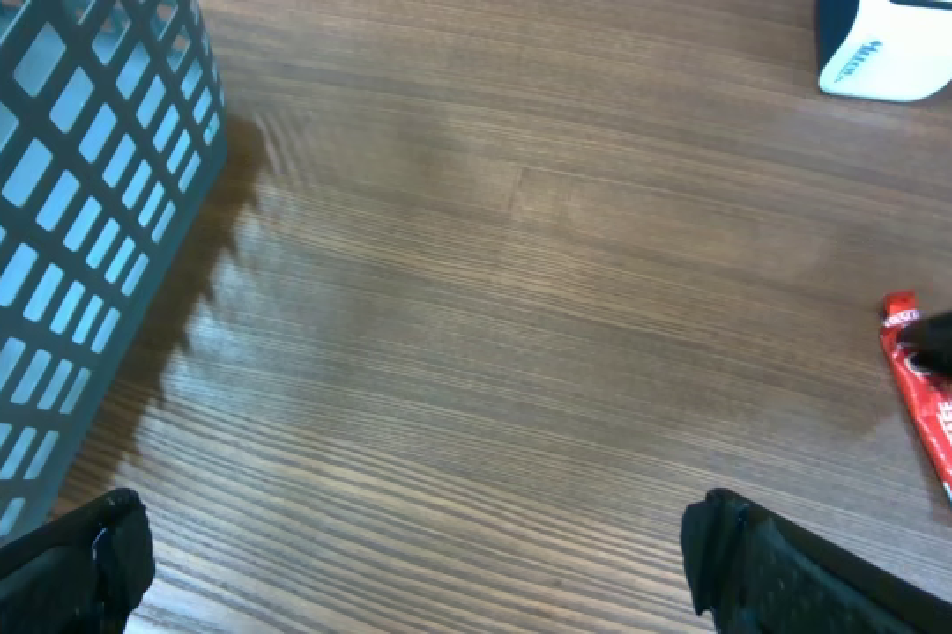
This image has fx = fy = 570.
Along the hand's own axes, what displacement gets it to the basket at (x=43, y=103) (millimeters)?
Left 148 mm, up 51 mm and forward 162 mm
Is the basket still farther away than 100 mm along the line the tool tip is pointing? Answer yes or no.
Yes
